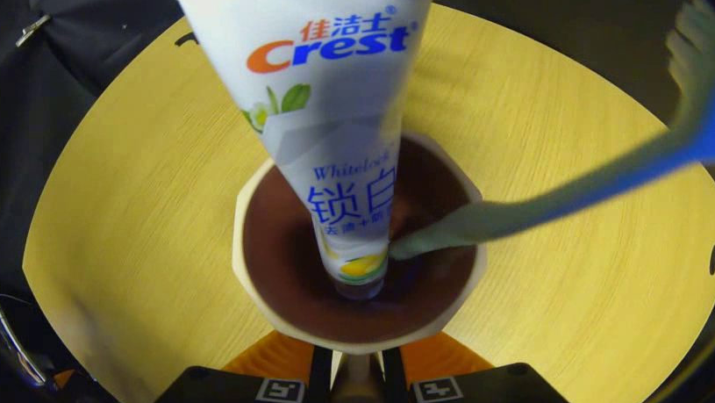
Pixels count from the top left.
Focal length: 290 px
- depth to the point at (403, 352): 0.090 metres
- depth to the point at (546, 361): 0.159 metres
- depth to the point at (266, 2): 0.035 metres
